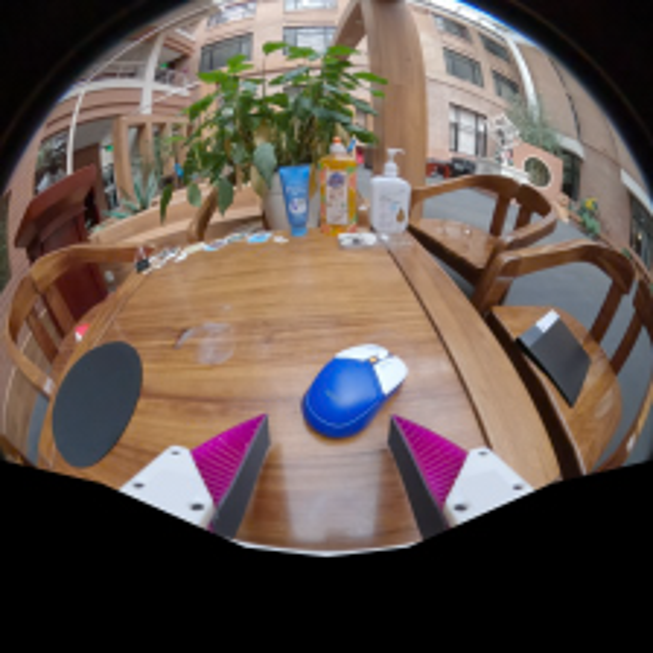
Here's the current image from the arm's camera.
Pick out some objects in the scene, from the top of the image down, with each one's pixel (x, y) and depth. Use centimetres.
1. orange liquid bottle: [336, 173]; 44.7 cm
2. blue squeeze tube: [295, 179]; 46.6 cm
3. white pump bottle: [389, 193]; 47.9 cm
4. wooden chair: [467, 252]; 86.1 cm
5. blue and white computer mouse: [357, 383]; 19.6 cm

